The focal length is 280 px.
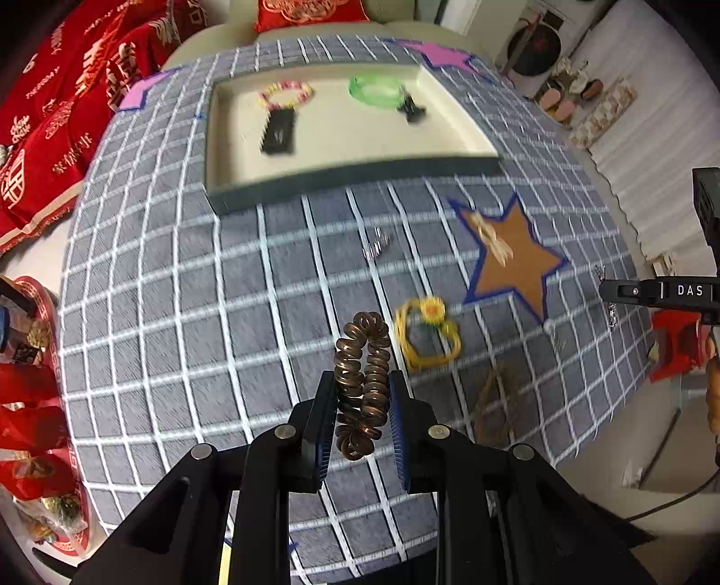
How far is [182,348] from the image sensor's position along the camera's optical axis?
17.5 centimetres

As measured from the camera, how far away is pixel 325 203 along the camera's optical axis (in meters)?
0.224

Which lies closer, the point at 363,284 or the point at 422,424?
the point at 422,424

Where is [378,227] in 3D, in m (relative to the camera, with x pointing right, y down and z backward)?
(0.013, -0.066, -0.224)

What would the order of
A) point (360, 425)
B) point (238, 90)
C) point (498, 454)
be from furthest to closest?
point (238, 90), point (360, 425), point (498, 454)

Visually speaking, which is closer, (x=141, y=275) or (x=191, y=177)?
(x=141, y=275)

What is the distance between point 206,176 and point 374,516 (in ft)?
0.958

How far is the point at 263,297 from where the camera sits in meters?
0.195

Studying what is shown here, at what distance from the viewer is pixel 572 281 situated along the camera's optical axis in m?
0.248

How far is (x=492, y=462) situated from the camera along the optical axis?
2.49 inches

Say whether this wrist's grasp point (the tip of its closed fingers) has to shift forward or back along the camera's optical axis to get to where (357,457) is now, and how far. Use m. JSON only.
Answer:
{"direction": "back", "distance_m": 0.024}

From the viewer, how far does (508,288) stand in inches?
9.05

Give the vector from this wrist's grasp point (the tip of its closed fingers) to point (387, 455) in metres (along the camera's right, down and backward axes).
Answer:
(0.017, 0.070, -0.047)

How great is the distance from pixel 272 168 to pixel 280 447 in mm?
238

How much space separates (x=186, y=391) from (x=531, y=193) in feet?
1.334

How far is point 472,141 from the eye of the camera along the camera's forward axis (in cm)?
27.0

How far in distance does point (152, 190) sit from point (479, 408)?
1.197ft

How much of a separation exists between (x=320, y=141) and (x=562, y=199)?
322mm

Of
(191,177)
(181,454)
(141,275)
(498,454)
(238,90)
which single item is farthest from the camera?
(238,90)

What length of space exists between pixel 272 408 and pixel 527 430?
0.697ft

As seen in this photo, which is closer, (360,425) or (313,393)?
(360,425)

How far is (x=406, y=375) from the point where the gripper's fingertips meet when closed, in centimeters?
7.4

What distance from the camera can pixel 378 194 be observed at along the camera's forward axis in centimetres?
23.5

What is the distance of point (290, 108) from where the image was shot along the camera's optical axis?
0.247 meters

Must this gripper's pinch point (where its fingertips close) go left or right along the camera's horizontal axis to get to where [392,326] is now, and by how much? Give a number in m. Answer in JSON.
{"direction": "right", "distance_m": 0.022}

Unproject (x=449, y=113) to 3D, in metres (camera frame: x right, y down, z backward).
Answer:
(0.112, -0.255, -0.286)

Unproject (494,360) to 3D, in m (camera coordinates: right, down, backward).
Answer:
(0.108, 0.043, -0.209)
